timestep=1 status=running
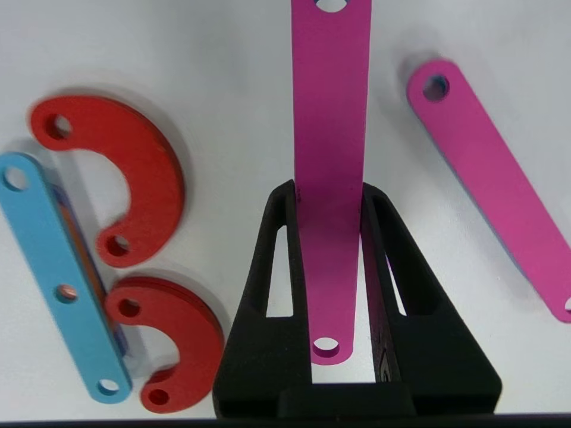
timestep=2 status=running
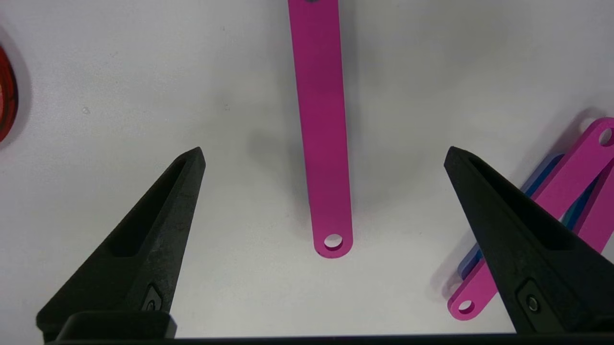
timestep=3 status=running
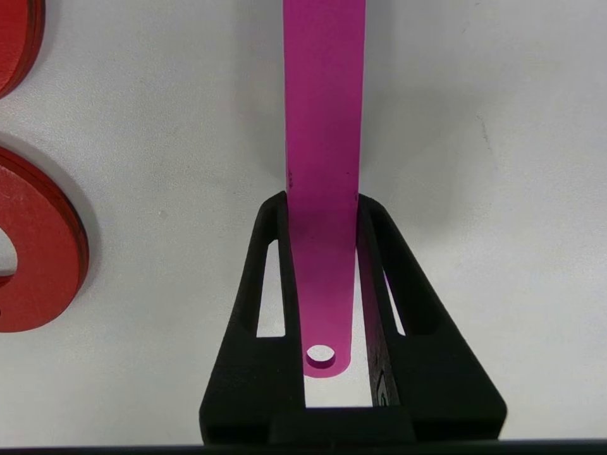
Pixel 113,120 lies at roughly 11.8 centimetres from the camera.
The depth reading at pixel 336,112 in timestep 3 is 10.0 centimetres.
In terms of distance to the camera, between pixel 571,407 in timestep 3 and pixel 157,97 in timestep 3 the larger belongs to pixel 571,407 in timestep 3.
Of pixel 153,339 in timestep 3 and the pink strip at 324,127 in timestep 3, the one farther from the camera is pixel 153,339 in timestep 3.
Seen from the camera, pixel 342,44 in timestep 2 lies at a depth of 13.8 centimetres.
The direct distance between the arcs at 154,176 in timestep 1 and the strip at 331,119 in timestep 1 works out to 7.7 centimetres.
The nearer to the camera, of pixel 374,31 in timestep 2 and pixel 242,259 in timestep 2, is pixel 374,31 in timestep 2.
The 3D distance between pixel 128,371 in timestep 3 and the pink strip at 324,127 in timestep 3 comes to 13.2 centimetres.
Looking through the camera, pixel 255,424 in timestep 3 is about 6.4 centimetres away.
